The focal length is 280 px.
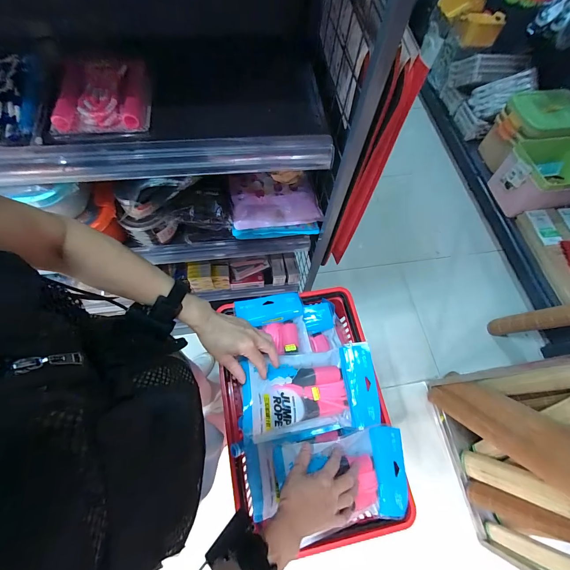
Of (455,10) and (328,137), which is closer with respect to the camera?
(328,137)

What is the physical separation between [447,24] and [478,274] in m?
1.64

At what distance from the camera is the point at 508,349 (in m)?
1.38

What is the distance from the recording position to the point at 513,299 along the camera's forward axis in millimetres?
1407

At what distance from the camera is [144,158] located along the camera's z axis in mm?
458

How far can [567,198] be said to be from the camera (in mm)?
1361

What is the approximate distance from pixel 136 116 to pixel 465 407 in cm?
135.3

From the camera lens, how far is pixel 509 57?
1.46 metres

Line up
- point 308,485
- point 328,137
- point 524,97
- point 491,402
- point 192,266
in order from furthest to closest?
1. point 524,97
2. point 491,402
3. point 192,266
4. point 328,137
5. point 308,485

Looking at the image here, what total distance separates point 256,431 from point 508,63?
210.2 centimetres

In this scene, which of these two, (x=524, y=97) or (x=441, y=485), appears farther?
(x=524, y=97)

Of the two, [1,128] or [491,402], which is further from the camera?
[491,402]

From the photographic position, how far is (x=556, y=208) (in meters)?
1.44

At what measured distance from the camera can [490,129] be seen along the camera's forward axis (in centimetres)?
160.5

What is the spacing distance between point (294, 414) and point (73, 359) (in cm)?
36.1

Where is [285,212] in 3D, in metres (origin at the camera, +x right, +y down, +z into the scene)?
(0.002, -0.172, 0.675)

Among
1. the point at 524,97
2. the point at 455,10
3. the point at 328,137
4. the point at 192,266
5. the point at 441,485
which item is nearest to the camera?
the point at 328,137

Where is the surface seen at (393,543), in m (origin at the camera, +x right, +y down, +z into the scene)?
(0.440, 1.049, 1.156)

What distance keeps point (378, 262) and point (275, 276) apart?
0.82m

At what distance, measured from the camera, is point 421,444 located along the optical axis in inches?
49.85

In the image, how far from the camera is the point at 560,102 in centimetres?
138.3

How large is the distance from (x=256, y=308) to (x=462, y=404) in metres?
0.98

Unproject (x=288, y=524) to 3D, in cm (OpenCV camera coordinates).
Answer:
(0.4, 31.7, 37.6)
